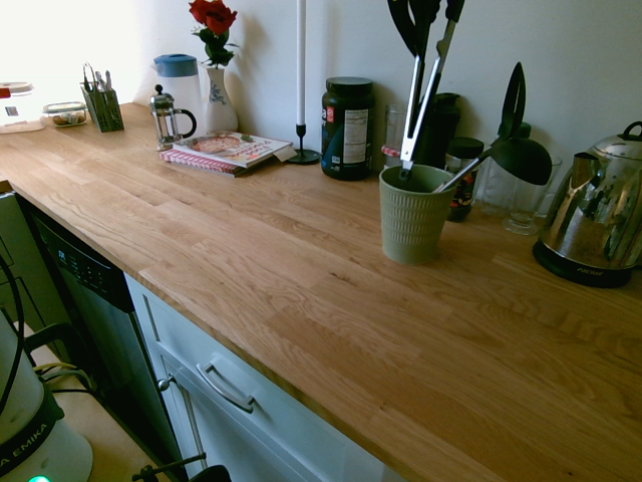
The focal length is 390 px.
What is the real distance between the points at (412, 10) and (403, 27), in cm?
2.8
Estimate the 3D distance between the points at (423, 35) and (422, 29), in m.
0.012
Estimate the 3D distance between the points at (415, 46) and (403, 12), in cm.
5.0
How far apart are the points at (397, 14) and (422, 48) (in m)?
0.060
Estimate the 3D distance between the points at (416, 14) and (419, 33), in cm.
2.7
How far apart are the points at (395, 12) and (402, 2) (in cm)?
1.8
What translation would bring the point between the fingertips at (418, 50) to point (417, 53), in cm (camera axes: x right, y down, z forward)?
-0.3, 0.8, -0.8
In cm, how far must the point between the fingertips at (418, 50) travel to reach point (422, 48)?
1.3
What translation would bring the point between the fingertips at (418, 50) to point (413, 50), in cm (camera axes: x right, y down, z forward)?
-0.9, 0.4, -0.9
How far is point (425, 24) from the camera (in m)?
0.533
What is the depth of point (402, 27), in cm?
53.6
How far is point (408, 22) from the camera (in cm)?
52.8
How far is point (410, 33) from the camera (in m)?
0.539
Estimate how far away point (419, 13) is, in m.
0.508
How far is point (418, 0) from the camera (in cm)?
49.4
